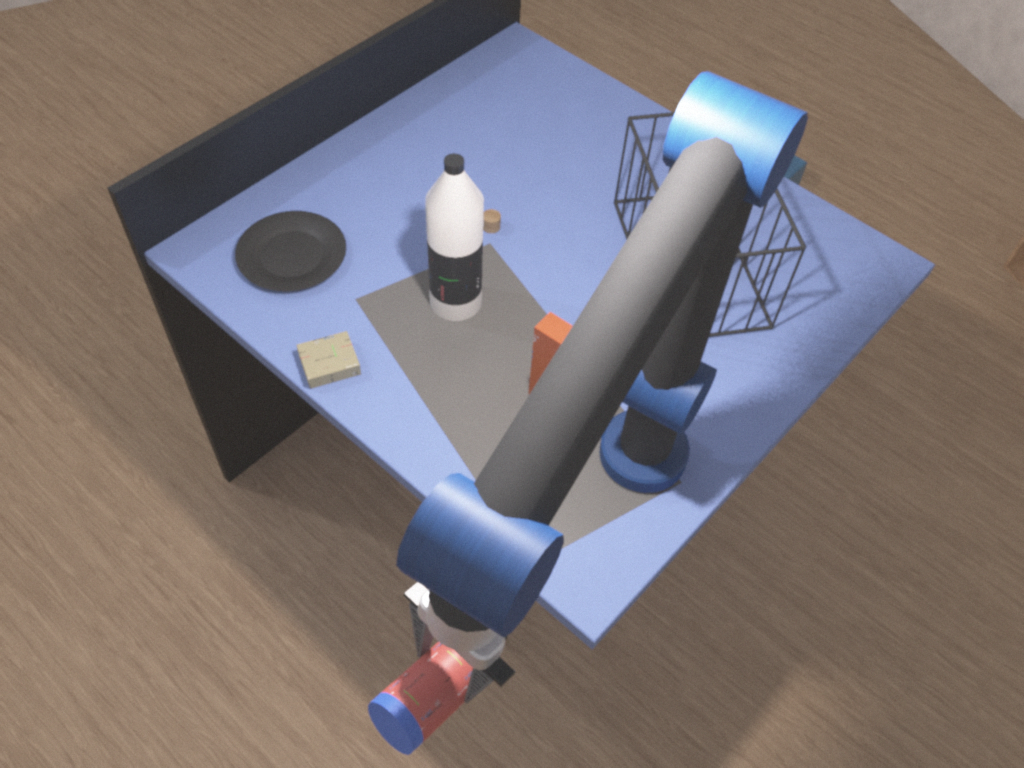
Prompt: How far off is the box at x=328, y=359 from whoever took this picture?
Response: 1.53 m

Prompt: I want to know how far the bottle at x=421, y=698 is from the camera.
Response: 0.97 m

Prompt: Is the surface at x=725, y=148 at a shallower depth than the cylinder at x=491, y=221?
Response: Yes

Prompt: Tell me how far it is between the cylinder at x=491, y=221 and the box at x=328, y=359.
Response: 0.40 m

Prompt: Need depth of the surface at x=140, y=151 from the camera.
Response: 2.98 m

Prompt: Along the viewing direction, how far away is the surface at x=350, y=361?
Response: 1.53 m

